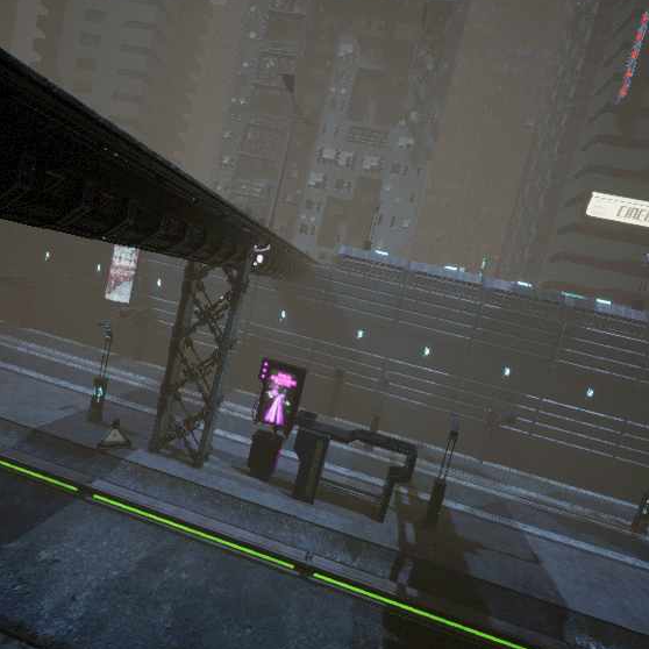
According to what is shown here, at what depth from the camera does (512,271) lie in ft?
149

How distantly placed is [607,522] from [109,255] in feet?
140

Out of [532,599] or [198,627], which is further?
[532,599]

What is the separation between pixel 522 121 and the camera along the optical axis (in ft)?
205

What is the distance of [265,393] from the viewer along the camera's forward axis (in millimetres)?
18877

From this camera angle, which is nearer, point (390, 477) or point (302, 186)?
point (390, 477)

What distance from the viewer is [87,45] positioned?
47740 mm

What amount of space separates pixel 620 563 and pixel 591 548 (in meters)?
1.25

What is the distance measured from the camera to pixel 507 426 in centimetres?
2960

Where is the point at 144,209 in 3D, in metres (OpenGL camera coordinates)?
(-4.51, 2.88, -9.16)

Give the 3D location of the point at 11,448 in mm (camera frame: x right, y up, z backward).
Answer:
(-14579, -5740, -16995)

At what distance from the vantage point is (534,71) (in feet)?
207

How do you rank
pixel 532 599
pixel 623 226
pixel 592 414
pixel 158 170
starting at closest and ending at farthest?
1. pixel 158 170
2. pixel 532 599
3. pixel 592 414
4. pixel 623 226

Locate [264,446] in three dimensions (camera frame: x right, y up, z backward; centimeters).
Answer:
(-306, -613, -1886)

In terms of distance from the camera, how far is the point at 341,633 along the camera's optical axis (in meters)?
12.9

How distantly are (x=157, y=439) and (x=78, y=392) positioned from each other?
885cm

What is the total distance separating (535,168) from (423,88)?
19732 mm

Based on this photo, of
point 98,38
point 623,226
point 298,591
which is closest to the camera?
point 298,591

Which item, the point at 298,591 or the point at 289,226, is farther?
the point at 289,226

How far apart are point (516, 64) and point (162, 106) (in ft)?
191

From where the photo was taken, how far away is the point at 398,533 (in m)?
17.6

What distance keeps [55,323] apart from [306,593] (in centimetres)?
3369

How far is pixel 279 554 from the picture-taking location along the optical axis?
585 inches
